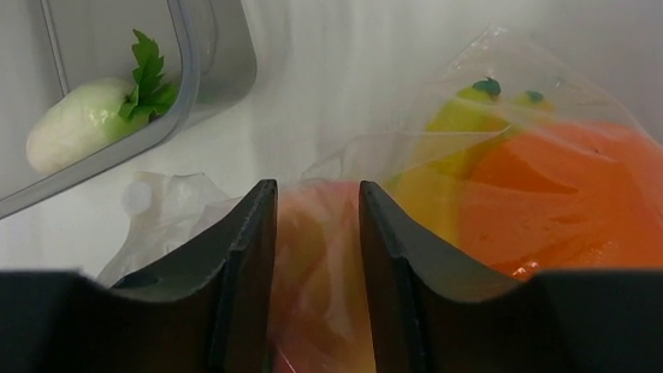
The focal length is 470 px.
1. When passing the radish @ column 83, row 124 over to the orange @ column 582, row 184, does the object travel leftward in the photo?
no
2. Which side should I shove the orange @ column 582, row 184 from, left or right, so it slides out of the frame across the more distant side edge?
right
3. In the OpenGL convention, where the camera looks down the negative z axis, which object has a z value nearer to zero, the orange @ column 582, row 184 or the radish @ column 83, row 124?
the orange
4. From the camera's view, which way, right or left, would the gripper need to slide to meet the radish @ column 83, row 124?
left
